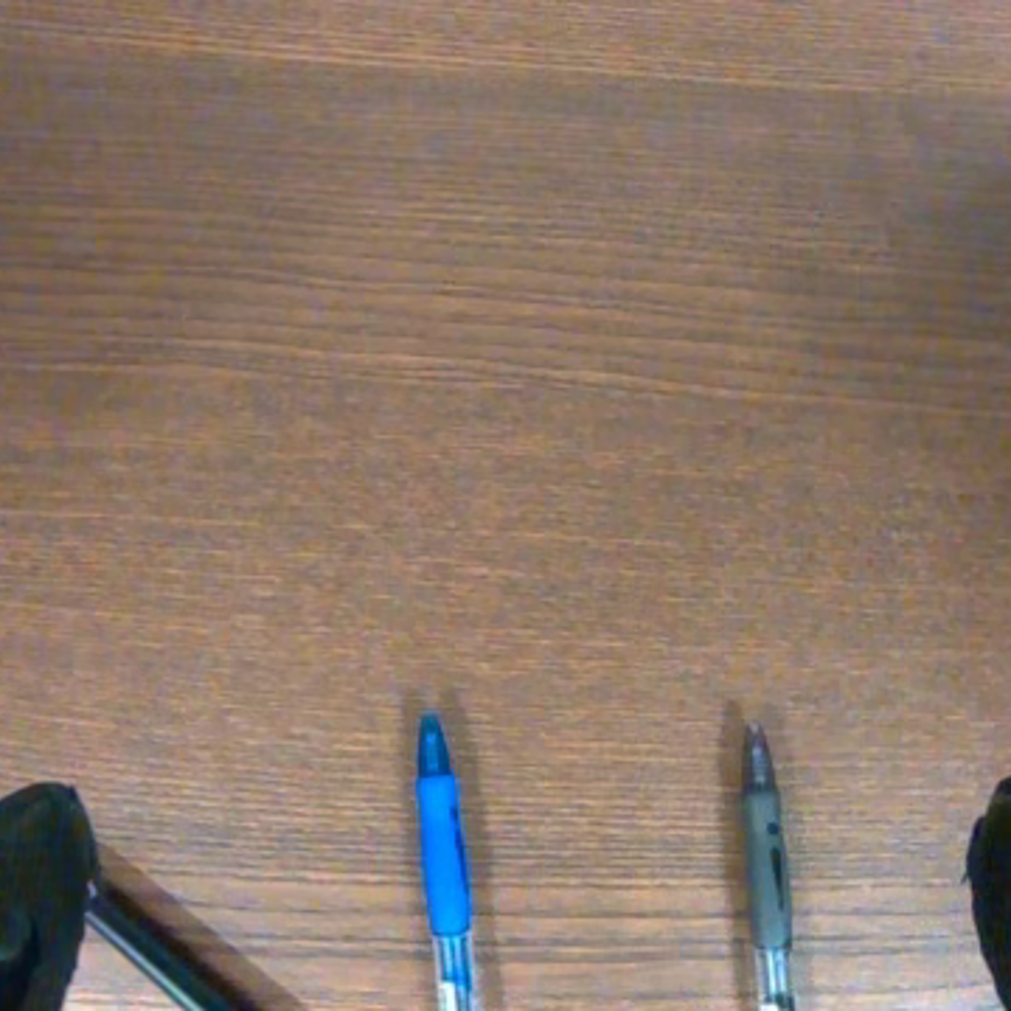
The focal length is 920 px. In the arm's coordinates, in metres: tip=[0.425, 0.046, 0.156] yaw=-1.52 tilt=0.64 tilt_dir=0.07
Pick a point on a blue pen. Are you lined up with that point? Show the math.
Blue pen: pixel (436, 787)
Spot straight below the gripper: (552, 734)
Gap right in the picture ≈ -0.032 m
Gap up in the picture ≈ -0.013 m
Picture right, in the arm's axes = (cos(yaw), sin(yaw)) = (cos(-1.52), sin(-1.52)) = (0.051, -0.999)
Picture up, in the arm's axes = (-sin(yaw), cos(yaw)) = (0.999, 0.051)
Move = gap right × picture right + gap up × picture up = -0.032 × (0.051, -0.999) + (-0.013) × (0.999, 0.051) = (-0.015, 0.031) m
Target = tip + move = (0.425, 0.046) + (-0.015, 0.031) = (0.410, 0.077) m
Distance to move = √((-0.015)² + 0.031²) = 0.034 m
Lined up (within 0.02 m)? 0.034 ≥ 0.02, so no
